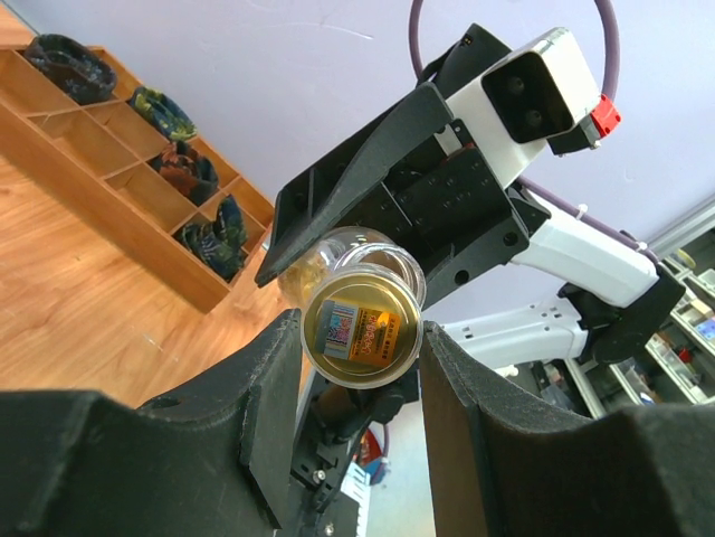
Out of the spot at (x=659, y=303) and the spot at (x=245, y=424), closest to the camera is the spot at (x=245, y=424).
From the camera, the brown wooden compartment tray near (x=123, y=179) is more distant than the spot at (x=511, y=395) by 16.3in.
The estimated distance from the brown wooden compartment tray near (x=123, y=179) to the spot at (x=237, y=237) is 5.6in.
A straight line from the spot at (x=511, y=395) to the spot at (x=659, y=303) would be 18.0in long.
The spot at (x=360, y=58) has a depth from the camera of 25.8in.
The distance from the camera to the spot at (x=116, y=354) is 15.3in.
